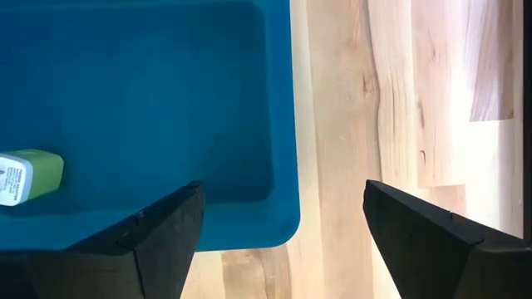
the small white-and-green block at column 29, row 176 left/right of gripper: Left.
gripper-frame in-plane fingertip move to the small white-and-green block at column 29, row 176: 17.5 centimeters left, then 2.7 centimeters down.
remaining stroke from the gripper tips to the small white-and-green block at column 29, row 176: 7.1 centimeters.
